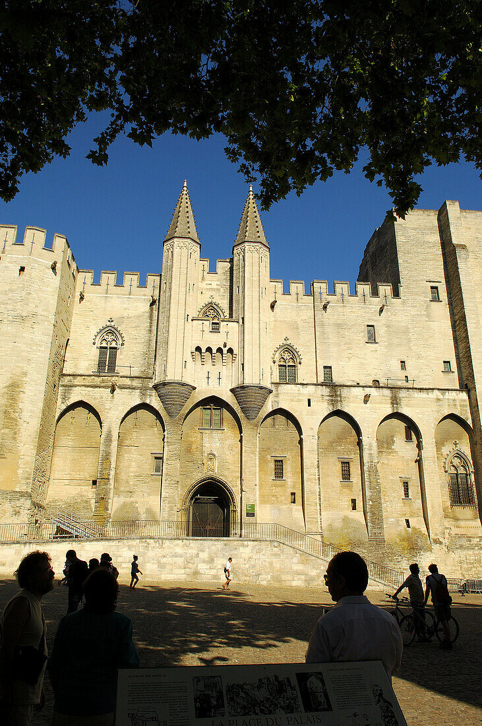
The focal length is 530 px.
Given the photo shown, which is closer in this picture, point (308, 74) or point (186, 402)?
point (308, 74)

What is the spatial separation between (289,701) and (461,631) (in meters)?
12.5

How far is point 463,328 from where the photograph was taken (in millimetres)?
31203

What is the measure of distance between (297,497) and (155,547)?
28.8 feet

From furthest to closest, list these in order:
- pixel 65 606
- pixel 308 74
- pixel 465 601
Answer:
pixel 465 601 → pixel 65 606 → pixel 308 74

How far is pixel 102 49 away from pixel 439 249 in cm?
2879

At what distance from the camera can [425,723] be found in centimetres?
636

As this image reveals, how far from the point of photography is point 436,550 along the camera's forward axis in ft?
88.5

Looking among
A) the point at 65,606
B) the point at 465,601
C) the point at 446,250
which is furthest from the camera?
the point at 446,250

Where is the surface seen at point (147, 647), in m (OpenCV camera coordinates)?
(-1.70, 5.16, 9.69)

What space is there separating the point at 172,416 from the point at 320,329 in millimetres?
10215

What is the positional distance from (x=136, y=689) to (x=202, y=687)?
312mm

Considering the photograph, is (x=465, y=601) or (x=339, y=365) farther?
(x=339, y=365)

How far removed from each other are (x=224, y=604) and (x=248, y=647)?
6.43 meters

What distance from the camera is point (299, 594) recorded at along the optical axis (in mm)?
19828

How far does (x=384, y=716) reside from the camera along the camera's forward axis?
2.67m

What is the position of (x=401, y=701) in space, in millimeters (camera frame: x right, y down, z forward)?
(2118, 4458, 7027)

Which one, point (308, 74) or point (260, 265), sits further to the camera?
point (260, 265)

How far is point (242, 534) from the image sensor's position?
24875mm

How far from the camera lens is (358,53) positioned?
829 cm

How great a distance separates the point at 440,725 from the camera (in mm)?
6273

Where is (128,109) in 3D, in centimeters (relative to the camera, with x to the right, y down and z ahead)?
(-190, -430, 905)

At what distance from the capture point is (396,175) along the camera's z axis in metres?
8.92
